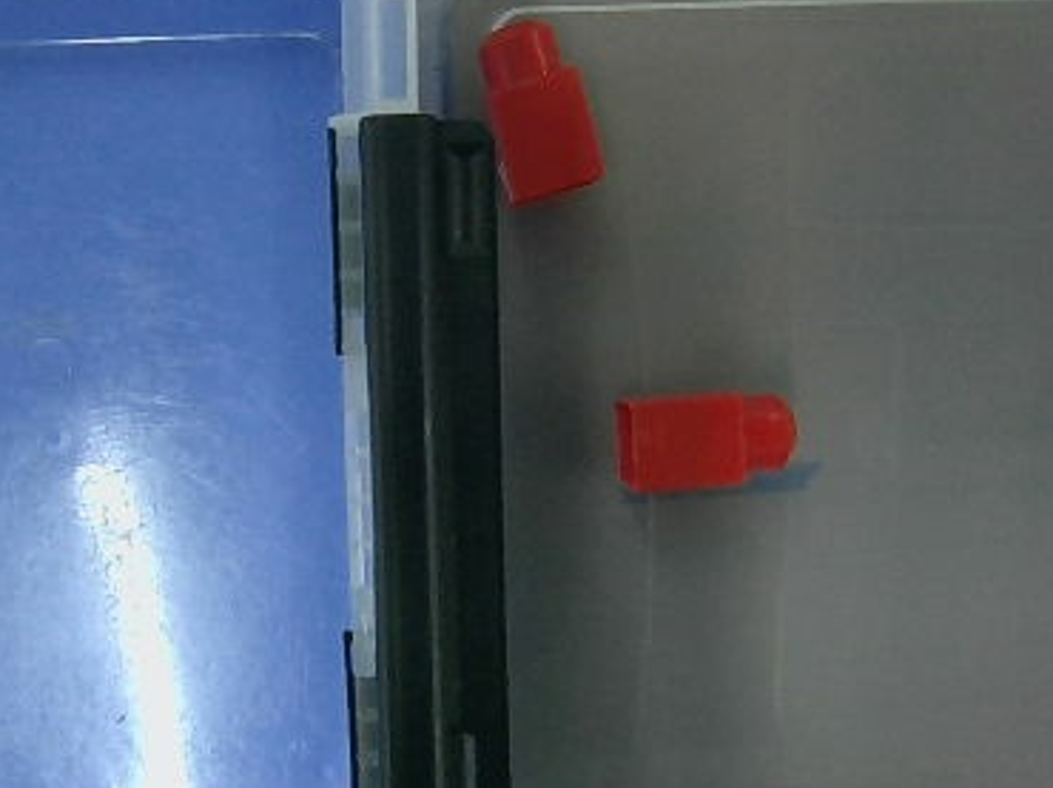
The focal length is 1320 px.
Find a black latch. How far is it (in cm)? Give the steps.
Pixel: (425, 166)
Opposite edges: (373, 493), (498, 489)
Apparent span = sqrt((498 - 373)^2 + (493 - 489)^2) = 125 px
Real span ≈ 3.1 cm
Distance = focal length * real span / apparent span = 1320 * 3.1 / 125 = 32.7 cm
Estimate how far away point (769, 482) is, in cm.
48.2
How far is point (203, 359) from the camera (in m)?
0.477
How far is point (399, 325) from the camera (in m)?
0.306
